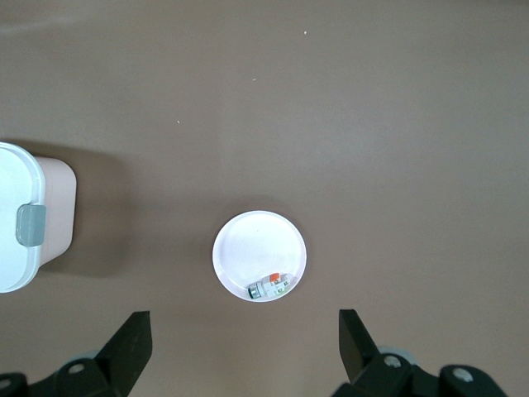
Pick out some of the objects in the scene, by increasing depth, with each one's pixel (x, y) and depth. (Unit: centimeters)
white plastic container: [37, 194]; 48.8 cm
small white bottle: [272, 285]; 62.1 cm
white round plate: [252, 246]; 64.3 cm

